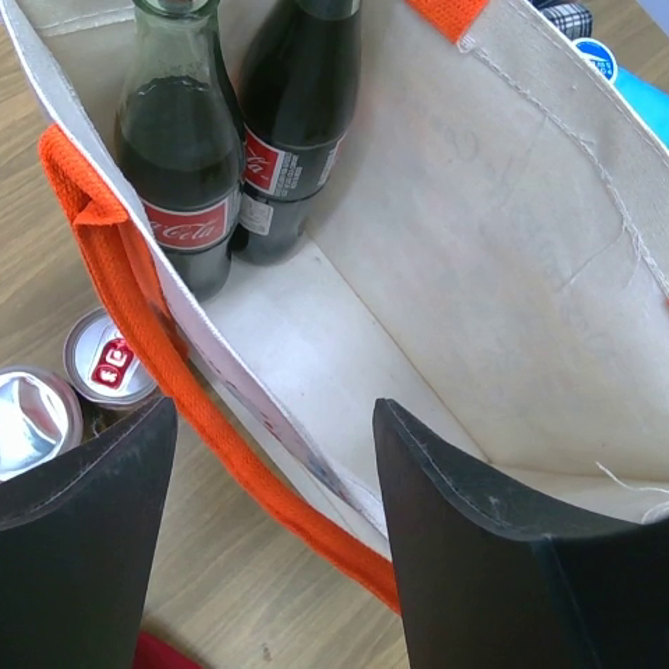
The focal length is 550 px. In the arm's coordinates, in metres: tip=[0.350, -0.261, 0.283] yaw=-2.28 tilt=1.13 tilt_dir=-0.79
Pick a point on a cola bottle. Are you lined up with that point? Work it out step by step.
Cola bottle: at (179, 147)
Going straight down, the gripper lands at: (236, 445)
Error right in the picture ≈ -0.033 m
Error up in the picture ≈ 0.110 m
Picture right, in the arm's axes = (cos(yaw), sin(yaw)) = (cos(-2.28), sin(-2.28)) = (-0.651, -0.759)
Picture up, in the arm's axes = (-sin(yaw), cos(yaw)) = (0.759, -0.651)
Move = error right × picture right + error up × picture up = -0.033 × (-0.651, -0.759) + 0.110 × (0.759, -0.651) = (0.105, -0.047) m
New position = tip + move = (0.350, -0.261) + (0.105, -0.047) = (0.455, -0.308) m
Length of the move = √(0.105² + (-0.047)²) = 0.115 m
Lined up (within 0.02 m)? 0.115 ≥ 0.02, so no
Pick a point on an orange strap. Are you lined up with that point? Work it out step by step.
Orange strap: at (127, 285)
Going straight down, the gripper lands at: (236, 445)
Error right in the picture ≈ -0.051 m
Error up in the picture ≈ 0.056 m
Picture right, in the arm's axes = (cos(yaw), sin(yaw)) = (cos(-2.28), sin(-2.28)) = (-0.651, -0.759)
Picture up, in the arm's axes = (-sin(yaw), cos(yaw)) = (0.759, -0.651)
Move = error right × picture right + error up × picture up = -0.051 × (-0.651, -0.759) + 0.056 × (0.759, -0.651) = (0.076, 0.002) m
New position = tip + move = (0.350, -0.261) + (0.076, 0.002) = (0.426, -0.259) m
Length of the move = √(0.076² + 0.002²) = 0.076 m
Lined up (within 0.02 m)? 0.076 ≥ 0.02, so no
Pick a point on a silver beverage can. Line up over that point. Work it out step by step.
Silver beverage can: at (18, 414)
Going straight down, the gripper lands at: (236, 445)
Error right in the picture ≈ -0.100 m
Error up in the picture ≈ 0.009 m
Picture right, in the arm's axes = (cos(yaw), sin(yaw)) = (cos(-2.28), sin(-2.28)) = (-0.651, -0.759)
Picture up, in the arm's axes = (-sin(yaw), cos(yaw)) = (0.759, -0.651)
Move = error right × picture right + error up × picture up = -0.100 × (-0.651, -0.759) + 0.009 × (0.759, -0.651) = (0.072, 0.070) m
New position = tip + move = (0.350, -0.261) + (0.072, 0.070) = (0.422, -0.191) m
Length of the move = √(0.072² + 0.070²) = 0.100 m
Already lined up (within 0.02 m)? 0.100 ≥ 0.02, so no
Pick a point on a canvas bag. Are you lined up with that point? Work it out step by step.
Canvas bag: at (513, 271)
Going straight down, the gripper lands at: (236, 445)
Error right in the picture ≈ 0.144 m
Error up in the picture ≈ 0.090 m
Picture right, in the arm's axes = (cos(yaw), sin(yaw)) = (cos(-2.28), sin(-2.28)) = (-0.651, -0.759)
Picture up, in the arm's axes = (-sin(yaw), cos(yaw)) = (0.759, -0.651)
Move = error right × picture right + error up × picture up = 0.144 × (-0.651, -0.759) + 0.090 × (0.759, -0.651) = (-0.025, -0.168) m
New position = tip + move = (0.350, -0.261) + (-0.025, -0.168) = (0.325, -0.429) m
Length of the move = √((-0.025)² + (-0.168)²) = 0.170 m
Lined up (within 0.02 m)? 0.170 ≥ 0.02, so no
